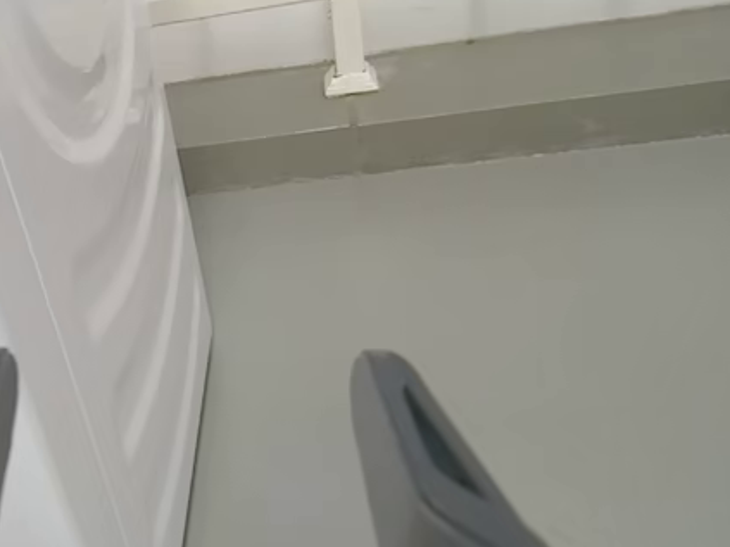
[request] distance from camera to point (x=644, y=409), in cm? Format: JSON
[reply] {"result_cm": 72.2}
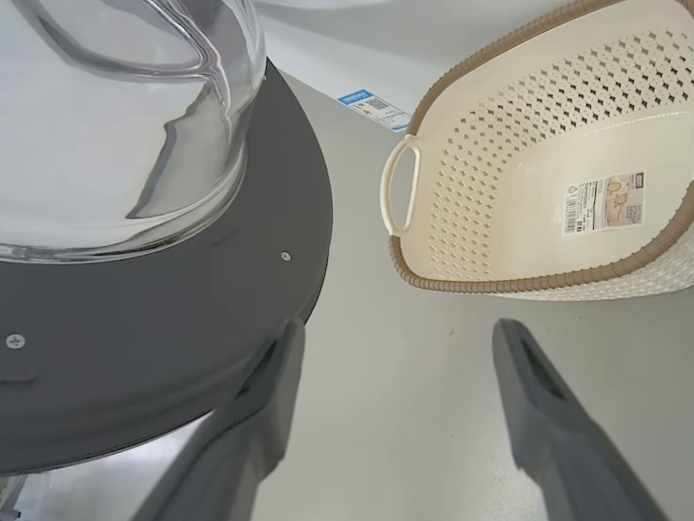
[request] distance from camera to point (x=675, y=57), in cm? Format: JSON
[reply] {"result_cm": 34.8}
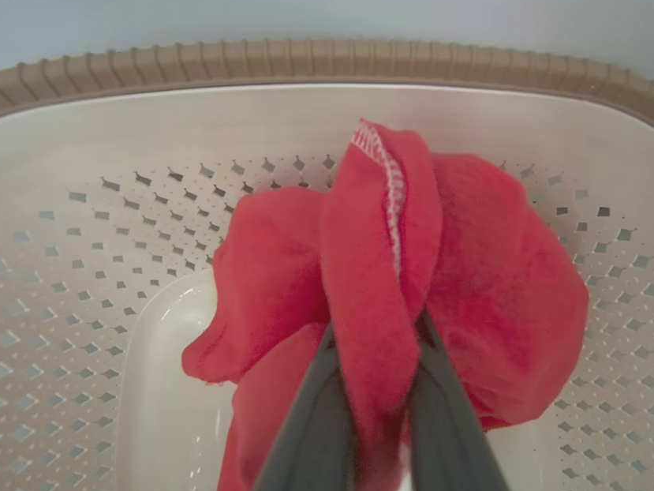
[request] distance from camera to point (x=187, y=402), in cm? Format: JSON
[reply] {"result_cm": 22.6}
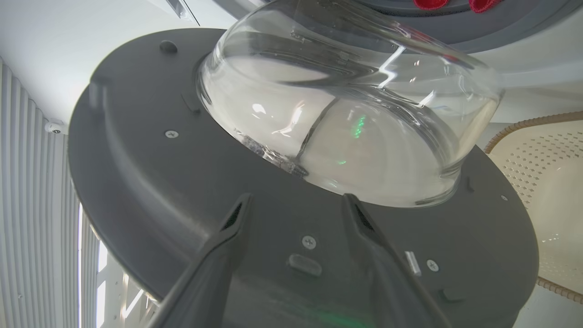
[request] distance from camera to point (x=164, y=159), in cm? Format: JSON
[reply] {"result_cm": 13.2}
